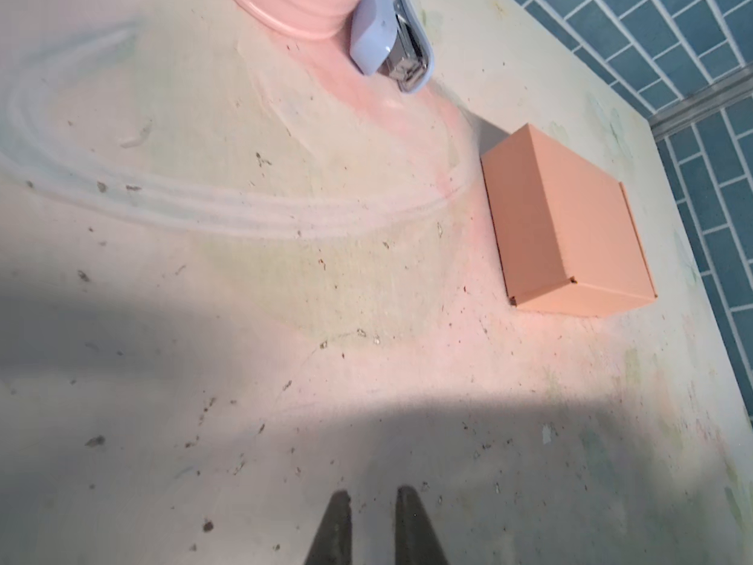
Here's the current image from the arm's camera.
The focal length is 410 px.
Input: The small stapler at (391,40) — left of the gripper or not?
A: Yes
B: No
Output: B
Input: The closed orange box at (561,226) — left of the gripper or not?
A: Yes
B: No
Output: B
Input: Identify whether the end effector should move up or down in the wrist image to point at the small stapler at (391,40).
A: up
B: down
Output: A
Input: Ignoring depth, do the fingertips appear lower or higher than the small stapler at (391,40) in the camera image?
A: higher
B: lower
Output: B
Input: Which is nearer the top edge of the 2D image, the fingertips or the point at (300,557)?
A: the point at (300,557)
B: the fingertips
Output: B
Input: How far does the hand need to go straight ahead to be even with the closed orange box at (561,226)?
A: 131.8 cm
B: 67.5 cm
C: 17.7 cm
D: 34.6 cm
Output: C
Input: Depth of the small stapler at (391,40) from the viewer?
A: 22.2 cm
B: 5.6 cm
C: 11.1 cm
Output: A
